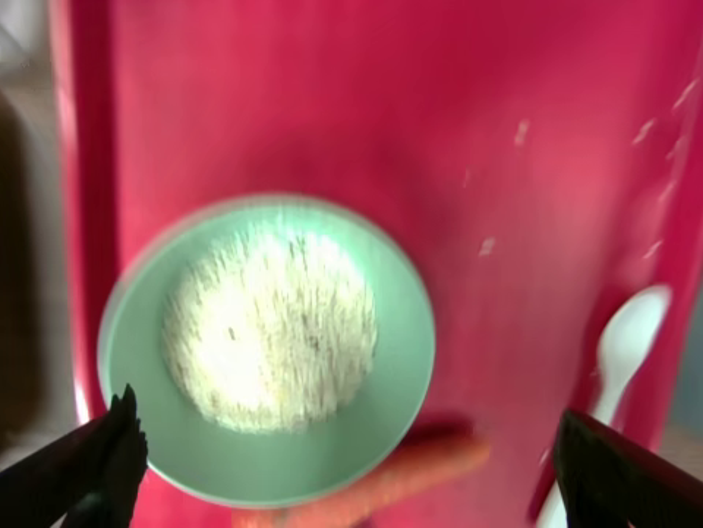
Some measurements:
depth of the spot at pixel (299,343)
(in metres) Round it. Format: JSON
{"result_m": 0.21}
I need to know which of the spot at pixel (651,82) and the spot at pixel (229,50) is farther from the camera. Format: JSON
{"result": "spot at pixel (651,82)"}
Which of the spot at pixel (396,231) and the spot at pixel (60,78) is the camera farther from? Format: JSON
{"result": "spot at pixel (396,231)"}
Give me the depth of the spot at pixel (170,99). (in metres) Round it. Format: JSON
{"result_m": 0.19}
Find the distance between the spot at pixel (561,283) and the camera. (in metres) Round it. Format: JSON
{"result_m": 0.25}
